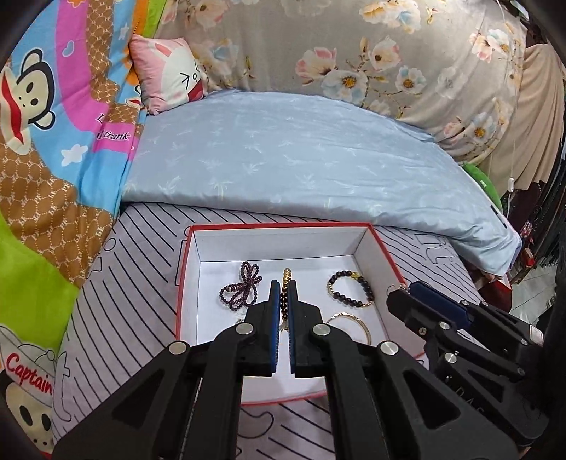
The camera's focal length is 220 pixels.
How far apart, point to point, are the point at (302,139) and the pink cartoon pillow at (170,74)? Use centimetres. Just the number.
56
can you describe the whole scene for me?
a black two-fingered gripper is over a shallow white box with red edges, which holds some beaded and ring-shaped jewellery. the box sits on a grey cloth with dark stripes, with a light blue quilt and a pink cartoon pillow behind it. a floral curtain hangs at the back and a colourful cartoon-print fabric is on the left.
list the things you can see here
gripper, white box with red edges, jewellery, striped cloth, blue quilt, pink pillow, floral curtain, cartoon-print fabric
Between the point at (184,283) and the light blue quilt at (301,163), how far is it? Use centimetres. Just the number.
34
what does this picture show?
a black gripper reaching over a white, red-edged box with a few pieces of jewellery in it, set on a striped cloth.
